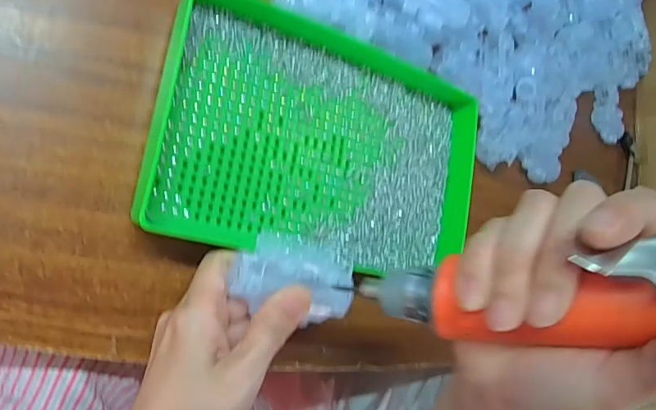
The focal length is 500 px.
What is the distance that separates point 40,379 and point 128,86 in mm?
226

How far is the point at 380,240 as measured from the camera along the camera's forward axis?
364 mm

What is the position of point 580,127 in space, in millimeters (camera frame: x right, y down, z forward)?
(331, -86, 578)

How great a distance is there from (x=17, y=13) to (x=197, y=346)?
0.22 meters

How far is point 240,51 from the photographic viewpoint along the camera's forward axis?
1.001 ft

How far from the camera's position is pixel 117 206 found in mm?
274

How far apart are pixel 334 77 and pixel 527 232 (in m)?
0.21

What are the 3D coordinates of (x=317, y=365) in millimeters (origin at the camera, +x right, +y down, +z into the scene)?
(-3, 115, 354)

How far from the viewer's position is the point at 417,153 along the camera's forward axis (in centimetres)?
38.5

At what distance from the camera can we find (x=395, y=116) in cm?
37.4

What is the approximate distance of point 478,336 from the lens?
0.18 metres

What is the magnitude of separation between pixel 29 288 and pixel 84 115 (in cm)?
10.7

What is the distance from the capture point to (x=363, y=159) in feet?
1.17

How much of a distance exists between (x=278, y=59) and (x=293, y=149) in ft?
0.20

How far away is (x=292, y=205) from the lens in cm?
32.6

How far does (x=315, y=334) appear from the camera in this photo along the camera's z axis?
0.35m

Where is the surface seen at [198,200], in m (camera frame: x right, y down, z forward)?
(-0.077, -0.002, 0.292)

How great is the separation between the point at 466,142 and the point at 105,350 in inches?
11.98
